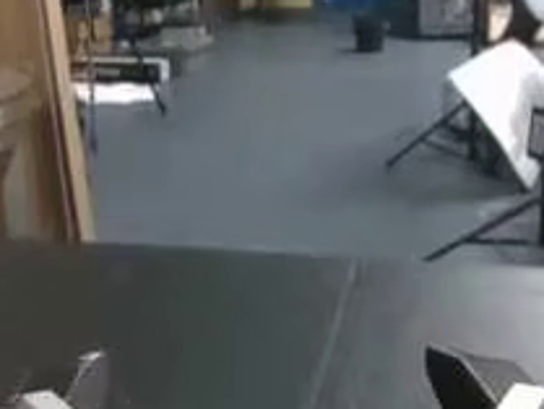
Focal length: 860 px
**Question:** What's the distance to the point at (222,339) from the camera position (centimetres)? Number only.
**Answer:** 53.2

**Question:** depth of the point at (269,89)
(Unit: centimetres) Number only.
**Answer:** 486.4

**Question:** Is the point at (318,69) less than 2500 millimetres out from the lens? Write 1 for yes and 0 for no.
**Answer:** 0

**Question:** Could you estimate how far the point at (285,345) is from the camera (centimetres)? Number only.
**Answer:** 52.2

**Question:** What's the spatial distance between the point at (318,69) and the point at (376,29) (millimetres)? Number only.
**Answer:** 838

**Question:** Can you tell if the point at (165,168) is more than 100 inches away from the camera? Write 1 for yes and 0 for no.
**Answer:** 1

